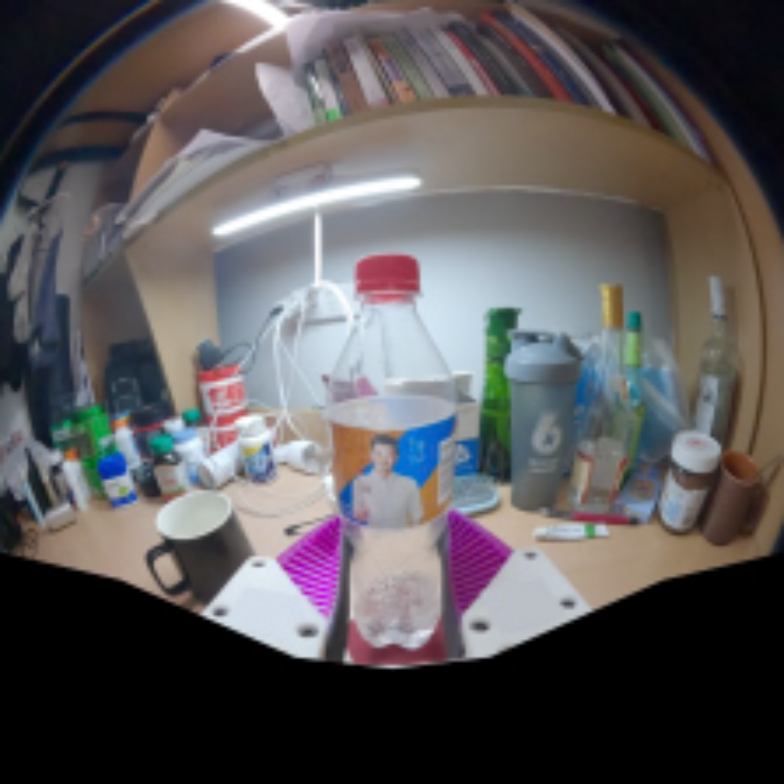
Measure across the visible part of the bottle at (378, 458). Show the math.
Physical size ≈ 4.1 cm
Opposite edges: (334, 458), (453, 458)
Apparent size = 453 − 334 = 119 px
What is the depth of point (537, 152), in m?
0.259
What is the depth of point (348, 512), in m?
0.106
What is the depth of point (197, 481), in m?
0.448
